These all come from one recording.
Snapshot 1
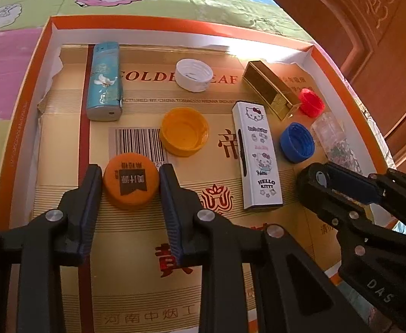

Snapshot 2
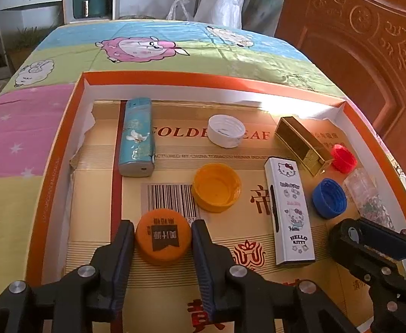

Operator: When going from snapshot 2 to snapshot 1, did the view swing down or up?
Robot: down
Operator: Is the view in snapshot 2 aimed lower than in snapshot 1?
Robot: no
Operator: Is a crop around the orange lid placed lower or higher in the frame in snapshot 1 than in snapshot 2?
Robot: higher
